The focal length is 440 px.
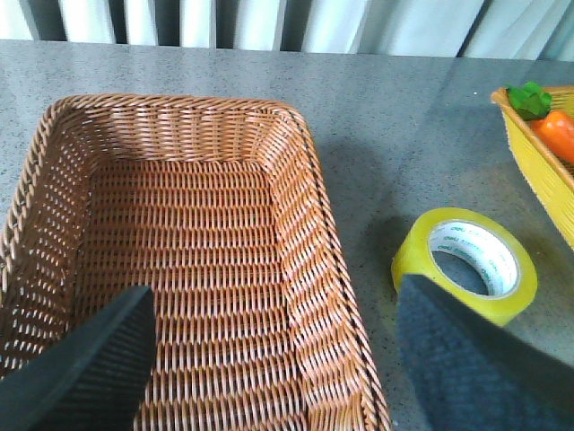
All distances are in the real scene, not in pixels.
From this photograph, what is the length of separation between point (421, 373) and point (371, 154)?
451mm

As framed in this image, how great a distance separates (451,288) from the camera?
1.153 feet

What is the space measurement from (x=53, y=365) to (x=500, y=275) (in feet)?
1.315

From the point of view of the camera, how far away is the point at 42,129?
1.261 ft

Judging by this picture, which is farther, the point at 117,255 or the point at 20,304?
the point at 117,255

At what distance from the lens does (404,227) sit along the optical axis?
0.462 meters

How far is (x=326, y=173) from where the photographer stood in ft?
1.633

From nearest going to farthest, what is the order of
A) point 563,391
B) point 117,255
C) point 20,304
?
point 563,391 < point 20,304 < point 117,255

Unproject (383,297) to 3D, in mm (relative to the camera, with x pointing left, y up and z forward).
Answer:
(-87, -92, 400)

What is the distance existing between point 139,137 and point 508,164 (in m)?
0.442

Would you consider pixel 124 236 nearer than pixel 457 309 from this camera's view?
No

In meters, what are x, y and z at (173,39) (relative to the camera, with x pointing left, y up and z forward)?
(0.164, 0.224, 0.635)

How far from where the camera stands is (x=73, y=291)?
1.140 ft

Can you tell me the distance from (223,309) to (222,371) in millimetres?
49

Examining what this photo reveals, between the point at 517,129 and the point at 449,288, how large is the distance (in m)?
0.245

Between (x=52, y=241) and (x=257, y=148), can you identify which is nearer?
(x=52, y=241)

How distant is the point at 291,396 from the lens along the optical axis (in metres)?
0.316

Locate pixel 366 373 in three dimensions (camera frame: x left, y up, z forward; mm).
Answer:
(-51, -114, 285)

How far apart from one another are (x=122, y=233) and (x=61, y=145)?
0.097 m

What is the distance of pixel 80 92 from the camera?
1.729 ft

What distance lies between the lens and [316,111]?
57.5 cm

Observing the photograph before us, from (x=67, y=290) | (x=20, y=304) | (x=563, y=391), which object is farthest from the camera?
(x=67, y=290)

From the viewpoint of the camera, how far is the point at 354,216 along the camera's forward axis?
1.512 ft
